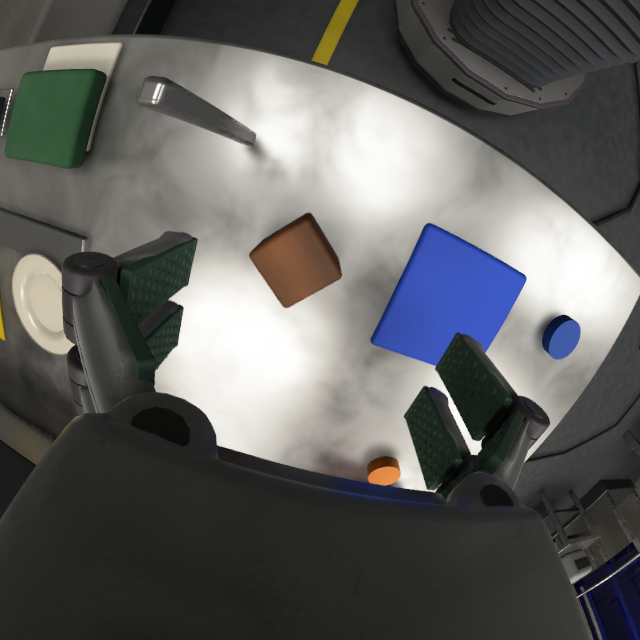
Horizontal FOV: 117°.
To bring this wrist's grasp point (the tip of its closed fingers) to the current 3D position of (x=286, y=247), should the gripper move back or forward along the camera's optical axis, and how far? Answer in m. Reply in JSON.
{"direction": "forward", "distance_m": 0.038}

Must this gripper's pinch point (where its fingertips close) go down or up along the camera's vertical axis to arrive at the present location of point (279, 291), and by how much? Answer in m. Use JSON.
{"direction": "up", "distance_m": 0.024}

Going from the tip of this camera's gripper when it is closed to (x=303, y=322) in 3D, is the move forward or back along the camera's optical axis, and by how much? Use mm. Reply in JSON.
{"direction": "forward", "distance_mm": 101}

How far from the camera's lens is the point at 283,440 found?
0.283 metres

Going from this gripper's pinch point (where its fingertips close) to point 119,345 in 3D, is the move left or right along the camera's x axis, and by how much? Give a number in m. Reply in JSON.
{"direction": "left", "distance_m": 0.032}

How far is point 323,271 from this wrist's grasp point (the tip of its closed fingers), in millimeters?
56

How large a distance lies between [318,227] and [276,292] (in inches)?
1.88

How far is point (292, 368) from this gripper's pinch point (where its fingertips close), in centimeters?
12.4

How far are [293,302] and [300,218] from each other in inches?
1.94

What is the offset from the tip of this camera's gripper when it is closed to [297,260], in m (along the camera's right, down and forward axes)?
(-0.010, -0.041, 0.041)

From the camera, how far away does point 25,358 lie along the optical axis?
0.837 ft

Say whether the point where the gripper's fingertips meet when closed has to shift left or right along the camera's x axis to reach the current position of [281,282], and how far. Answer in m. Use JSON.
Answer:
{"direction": "left", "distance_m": 0.019}

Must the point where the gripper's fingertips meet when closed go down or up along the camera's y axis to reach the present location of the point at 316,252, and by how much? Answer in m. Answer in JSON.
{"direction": "up", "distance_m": 0.045}

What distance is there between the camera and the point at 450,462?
0.100m

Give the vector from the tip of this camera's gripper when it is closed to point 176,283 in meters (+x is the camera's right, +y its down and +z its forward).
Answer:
(-0.049, -0.021, -0.025)

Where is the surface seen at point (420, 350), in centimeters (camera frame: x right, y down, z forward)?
(7.8, 2.4, 23.4)

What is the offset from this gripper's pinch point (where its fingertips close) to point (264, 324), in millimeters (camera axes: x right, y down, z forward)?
(-39, -5, 102)

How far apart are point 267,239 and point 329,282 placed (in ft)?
0.144

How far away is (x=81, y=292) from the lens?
0.060 metres

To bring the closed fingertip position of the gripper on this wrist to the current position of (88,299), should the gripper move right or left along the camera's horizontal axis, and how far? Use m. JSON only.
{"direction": "left", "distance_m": 0.051}
